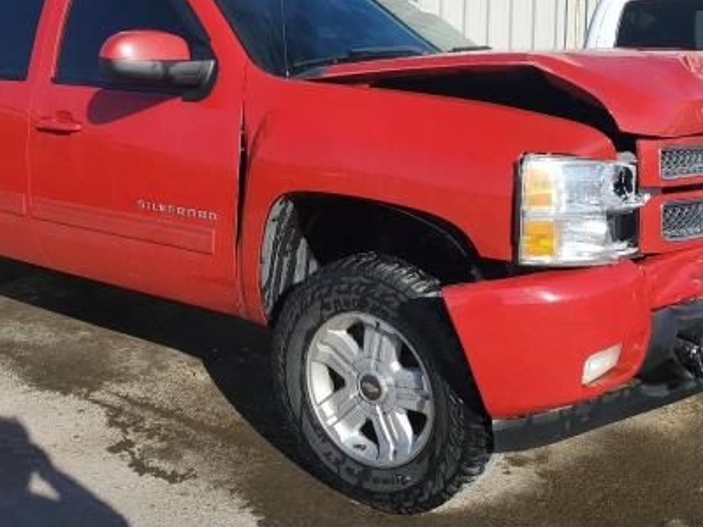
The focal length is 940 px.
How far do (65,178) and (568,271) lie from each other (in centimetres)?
226

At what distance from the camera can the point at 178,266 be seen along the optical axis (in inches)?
146

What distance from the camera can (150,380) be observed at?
4494 millimetres

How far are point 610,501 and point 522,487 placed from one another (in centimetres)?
30

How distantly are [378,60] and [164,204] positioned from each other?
3.29 ft

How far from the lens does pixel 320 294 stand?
3.22 metres

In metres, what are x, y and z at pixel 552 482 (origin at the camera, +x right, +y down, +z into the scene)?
(0.73, 0.80, 3.55)

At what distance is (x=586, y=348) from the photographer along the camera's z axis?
2.73 m

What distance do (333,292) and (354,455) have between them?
0.58 metres

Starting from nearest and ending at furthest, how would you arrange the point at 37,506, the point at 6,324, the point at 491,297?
the point at 491,297, the point at 37,506, the point at 6,324

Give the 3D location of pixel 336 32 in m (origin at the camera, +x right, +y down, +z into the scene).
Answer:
(-0.06, -0.95, 3.81)

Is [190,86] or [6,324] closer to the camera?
[190,86]

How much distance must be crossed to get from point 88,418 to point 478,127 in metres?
2.18

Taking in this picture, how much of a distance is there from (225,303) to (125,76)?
948mm

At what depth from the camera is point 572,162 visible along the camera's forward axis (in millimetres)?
2732

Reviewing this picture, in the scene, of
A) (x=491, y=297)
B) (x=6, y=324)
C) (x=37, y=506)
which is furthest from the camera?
(x=6, y=324)

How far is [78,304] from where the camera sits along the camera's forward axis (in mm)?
5755

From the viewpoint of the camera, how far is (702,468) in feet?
12.1

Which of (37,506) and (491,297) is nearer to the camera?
(491,297)

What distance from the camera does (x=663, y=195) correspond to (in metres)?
2.92

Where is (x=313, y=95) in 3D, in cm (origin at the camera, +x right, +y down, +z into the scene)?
(-13, -58, 322)

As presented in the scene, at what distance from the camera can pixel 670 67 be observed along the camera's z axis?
3.06m

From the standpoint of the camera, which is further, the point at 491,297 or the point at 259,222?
the point at 259,222
